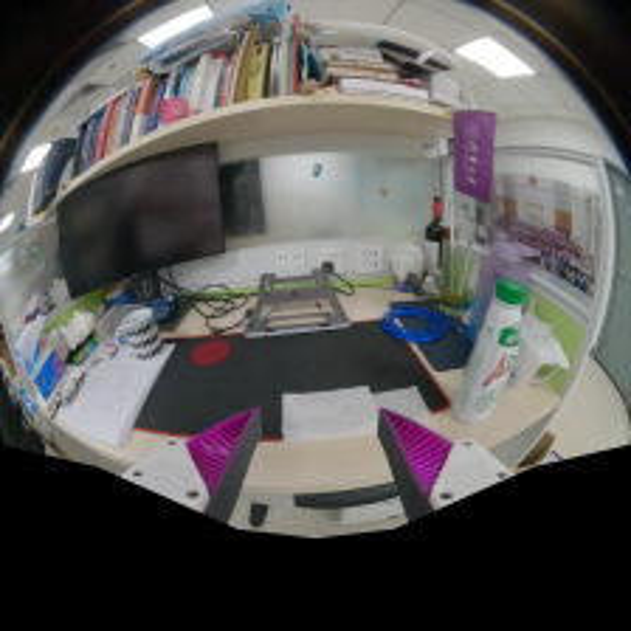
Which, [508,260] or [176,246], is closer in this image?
[508,260]

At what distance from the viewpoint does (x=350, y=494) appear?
23.3cm

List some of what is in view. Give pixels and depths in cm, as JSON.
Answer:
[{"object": "desk", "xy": [316, 474], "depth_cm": 25.0}, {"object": "bottle", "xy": [500, 345], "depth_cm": 23.2}]

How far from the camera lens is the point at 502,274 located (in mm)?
337

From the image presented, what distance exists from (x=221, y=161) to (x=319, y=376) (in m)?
0.619

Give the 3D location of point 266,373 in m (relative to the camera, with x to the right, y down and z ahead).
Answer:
(-0.090, 0.104, 0.420)

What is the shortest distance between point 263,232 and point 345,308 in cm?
32.0

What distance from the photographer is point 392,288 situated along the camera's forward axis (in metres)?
0.723

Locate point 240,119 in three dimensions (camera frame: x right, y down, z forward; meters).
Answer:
(-0.155, -0.395, 0.361)

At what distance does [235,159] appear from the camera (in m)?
0.561

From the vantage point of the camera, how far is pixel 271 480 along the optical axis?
243mm

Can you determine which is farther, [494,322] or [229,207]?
[229,207]

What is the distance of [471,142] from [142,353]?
80.6cm

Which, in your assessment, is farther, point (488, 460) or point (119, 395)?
point (119, 395)

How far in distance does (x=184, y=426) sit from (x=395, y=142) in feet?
2.775

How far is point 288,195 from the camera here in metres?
0.634

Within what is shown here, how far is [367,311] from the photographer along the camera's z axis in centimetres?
60.8

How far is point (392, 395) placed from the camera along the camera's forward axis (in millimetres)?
358
